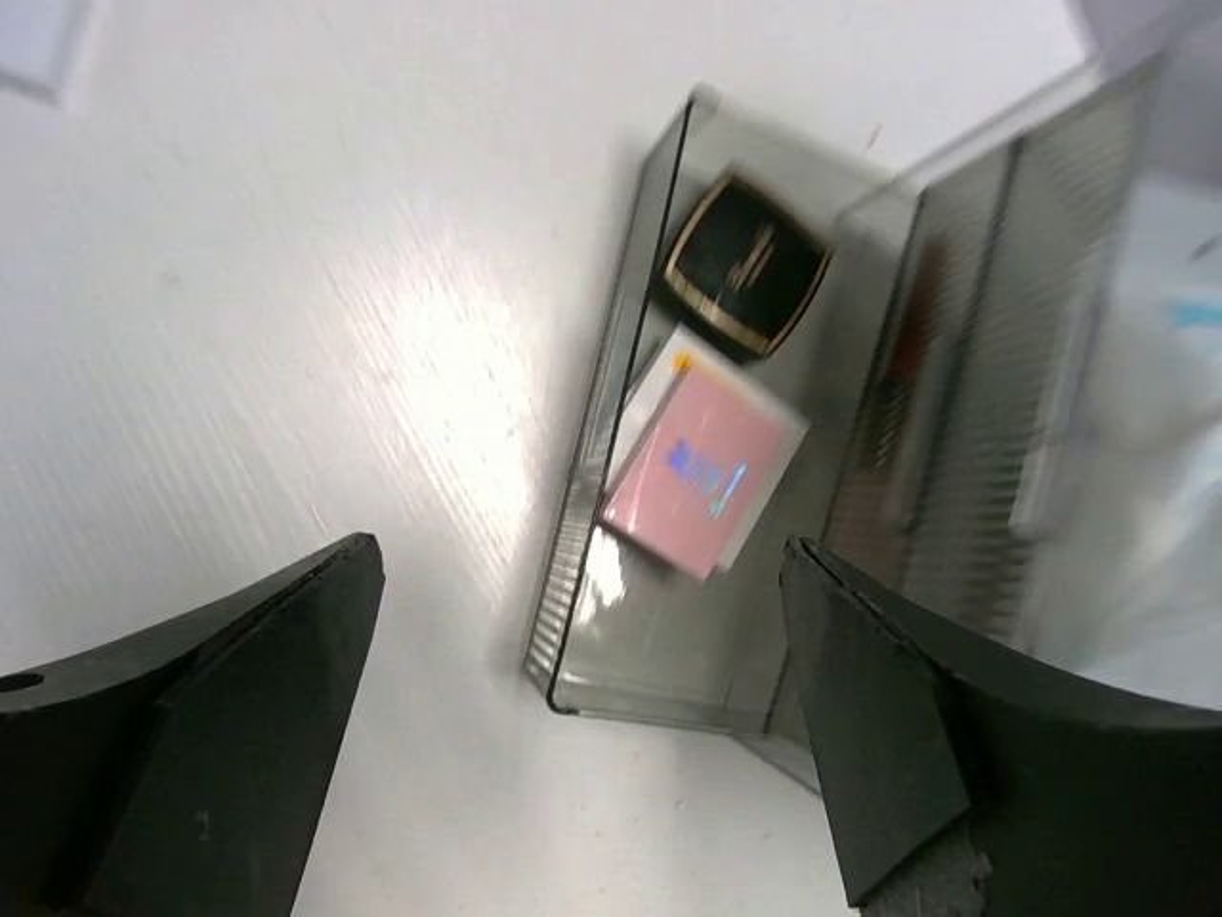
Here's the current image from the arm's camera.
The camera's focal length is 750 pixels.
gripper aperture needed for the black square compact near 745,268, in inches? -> 2.5
